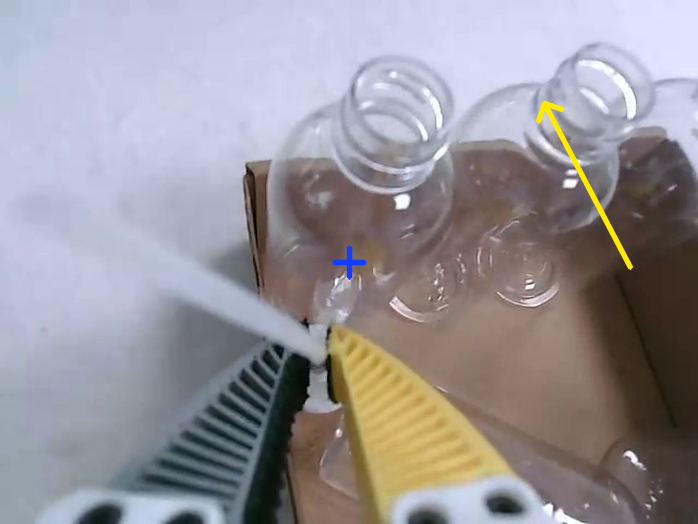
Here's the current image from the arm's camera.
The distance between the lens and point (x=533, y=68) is 27 cm.
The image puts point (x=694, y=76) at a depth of 30 cm.
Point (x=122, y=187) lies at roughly 20 cm from the camera.
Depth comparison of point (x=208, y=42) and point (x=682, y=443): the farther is point (x=208, y=42).
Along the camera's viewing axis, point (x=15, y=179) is 19 cm out.
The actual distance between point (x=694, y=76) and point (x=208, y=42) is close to 28 cm.
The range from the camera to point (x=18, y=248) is 18 cm.
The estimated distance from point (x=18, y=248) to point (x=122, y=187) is 4 cm.
